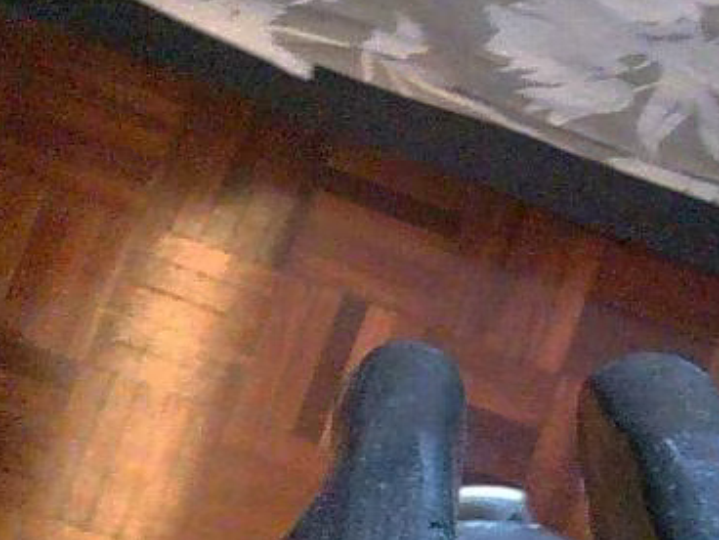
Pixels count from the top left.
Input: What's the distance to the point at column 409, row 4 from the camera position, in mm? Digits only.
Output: 424
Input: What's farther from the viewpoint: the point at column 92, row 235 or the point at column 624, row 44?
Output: point at column 92, row 235
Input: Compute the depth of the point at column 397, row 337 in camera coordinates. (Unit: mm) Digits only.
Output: 674
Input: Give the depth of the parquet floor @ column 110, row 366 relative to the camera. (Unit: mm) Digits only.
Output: 674
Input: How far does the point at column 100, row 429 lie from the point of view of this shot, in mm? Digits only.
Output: 667
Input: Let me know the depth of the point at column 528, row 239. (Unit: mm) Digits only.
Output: 681
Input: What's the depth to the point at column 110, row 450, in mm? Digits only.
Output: 664
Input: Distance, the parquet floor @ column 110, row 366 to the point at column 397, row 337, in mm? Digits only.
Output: 237
